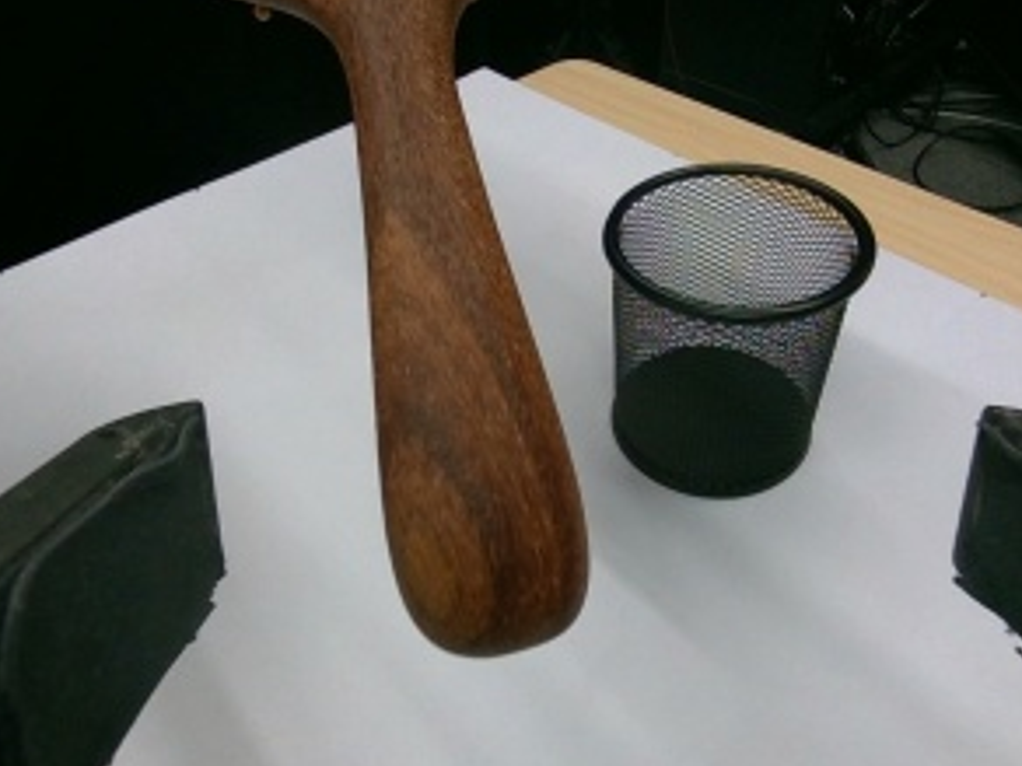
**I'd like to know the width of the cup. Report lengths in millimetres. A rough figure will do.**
73

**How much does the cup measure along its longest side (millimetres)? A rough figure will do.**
126

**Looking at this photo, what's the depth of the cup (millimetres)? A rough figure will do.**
304

